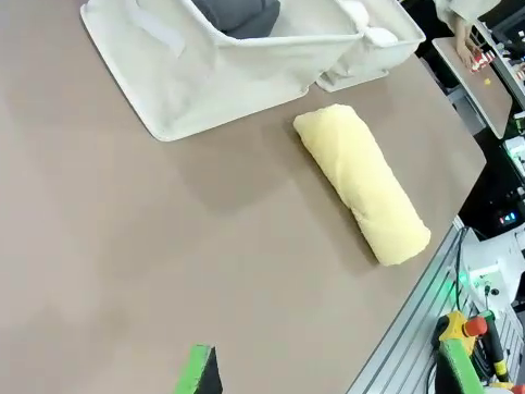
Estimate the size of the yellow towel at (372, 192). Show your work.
Actual size ≈ 21.2 cm
Edge pixels: (320, 110), (413, 256)
Apparent size = √((413 - 320)² + (256 - 110)²) = 173 px
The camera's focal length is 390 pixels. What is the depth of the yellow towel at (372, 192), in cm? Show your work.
Distance from the camera = focal length × actual size / apparent size = 390 × 21.2 / 173 = 47.8 cm
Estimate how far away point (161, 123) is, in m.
0.351
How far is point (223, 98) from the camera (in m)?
0.369
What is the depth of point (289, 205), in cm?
44.6
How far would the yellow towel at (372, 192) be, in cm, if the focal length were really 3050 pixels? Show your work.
Distance from the camera = focal length × actual size / apparent size = 3050 × 21.2 / 173 = 373.8 cm
